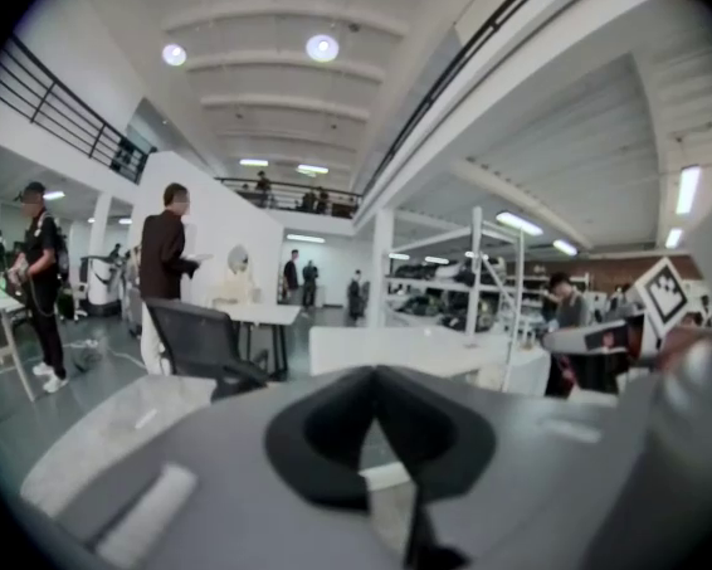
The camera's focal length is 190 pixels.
How far does point (389, 185) lie from the point of view of this shot (metres)? No need to be exact.
=> 2.6
How far does point (321, 264) lie from the point of view of this shot (metres)? No need to be exact.
=> 5.7
How far does point (376, 128) lie from the point of view of this shot (metres)? No need to be exact.
=> 3.9
How far does point (349, 256) lie from the point of view of this shot (metres)? No need to be exact.
=> 5.9
How far does point (413, 315) lie from the point of view of this shot (metres)? No need to be exact.
=> 2.2
How far does point (317, 165) lie from the point of view of this shot (metres)? No need to be exact.
=> 6.7
